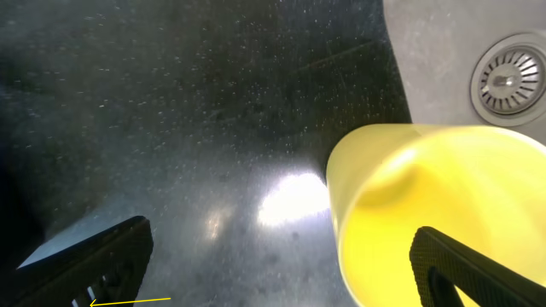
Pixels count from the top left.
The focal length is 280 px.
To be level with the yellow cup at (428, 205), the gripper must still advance 5 centimetres.
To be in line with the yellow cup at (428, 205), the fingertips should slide 8 centimetres right.
